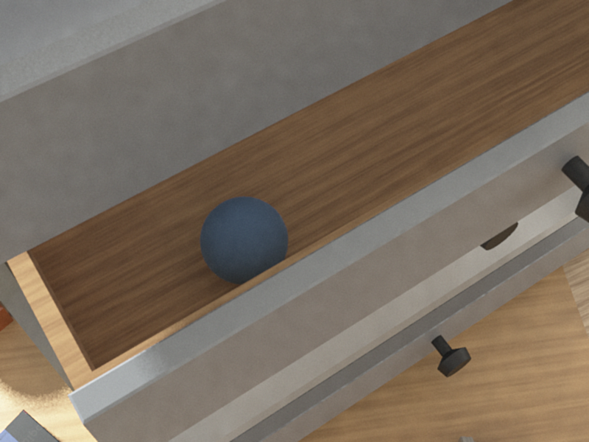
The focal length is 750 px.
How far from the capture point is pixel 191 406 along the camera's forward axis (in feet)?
0.979

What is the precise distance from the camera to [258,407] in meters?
0.594

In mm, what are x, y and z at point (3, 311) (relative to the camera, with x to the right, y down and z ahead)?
(-241, 75, 623)

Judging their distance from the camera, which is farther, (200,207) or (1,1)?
(200,207)

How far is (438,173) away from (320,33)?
87mm

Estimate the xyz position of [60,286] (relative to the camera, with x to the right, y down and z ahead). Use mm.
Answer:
(-109, 30, 349)

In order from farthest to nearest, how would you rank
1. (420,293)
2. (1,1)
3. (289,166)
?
(420,293) → (289,166) → (1,1)

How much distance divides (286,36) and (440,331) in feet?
1.225

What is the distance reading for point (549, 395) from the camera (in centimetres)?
62.0

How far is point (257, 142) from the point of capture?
1.284 feet

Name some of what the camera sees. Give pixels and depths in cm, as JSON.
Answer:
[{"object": "ball", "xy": [243, 239], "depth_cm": 32.0}]

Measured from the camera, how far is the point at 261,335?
282 mm

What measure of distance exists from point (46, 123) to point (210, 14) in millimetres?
57

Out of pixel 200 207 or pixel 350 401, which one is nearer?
pixel 200 207

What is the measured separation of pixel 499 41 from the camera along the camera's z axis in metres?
0.429

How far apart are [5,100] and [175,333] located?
0.101 m

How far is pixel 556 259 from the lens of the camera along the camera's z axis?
0.625 metres

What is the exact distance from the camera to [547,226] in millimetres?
680
